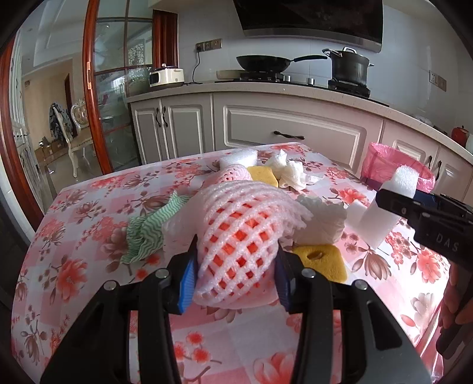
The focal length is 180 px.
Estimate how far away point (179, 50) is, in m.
1.223
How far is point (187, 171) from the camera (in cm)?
40.9
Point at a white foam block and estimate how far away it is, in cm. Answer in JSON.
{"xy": [247, 156], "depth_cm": 35.1}
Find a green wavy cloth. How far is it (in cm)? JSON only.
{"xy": [145, 239], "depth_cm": 19.4}
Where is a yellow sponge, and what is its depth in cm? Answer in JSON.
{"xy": [324, 259], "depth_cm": 16.4}
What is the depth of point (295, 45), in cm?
83.9
